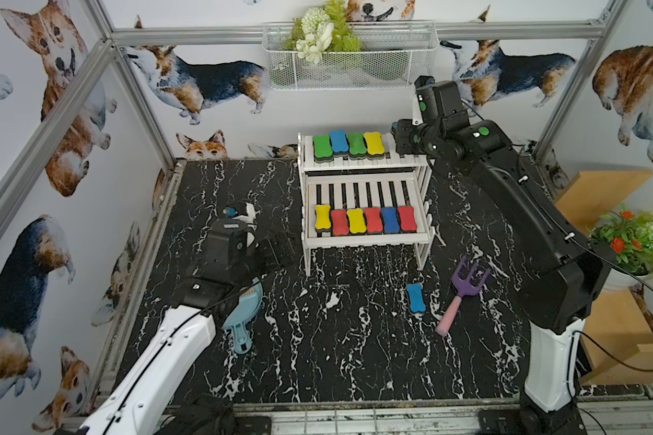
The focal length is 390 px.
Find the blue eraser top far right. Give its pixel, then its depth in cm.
(417, 304), 91.4 cm
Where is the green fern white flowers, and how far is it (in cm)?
(316, 28), 81.4 cm
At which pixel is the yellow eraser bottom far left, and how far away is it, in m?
(322, 211), 0.931 m
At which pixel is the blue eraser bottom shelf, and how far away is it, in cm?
(391, 224), 89.6 cm
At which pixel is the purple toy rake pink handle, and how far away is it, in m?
(471, 284), 0.959 m
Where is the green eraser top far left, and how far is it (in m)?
(322, 148), 0.869 m
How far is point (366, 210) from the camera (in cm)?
92.3
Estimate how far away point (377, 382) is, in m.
0.819
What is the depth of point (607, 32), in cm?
93.8
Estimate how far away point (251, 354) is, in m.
0.857
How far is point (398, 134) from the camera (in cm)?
74.0
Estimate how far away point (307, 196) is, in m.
0.968
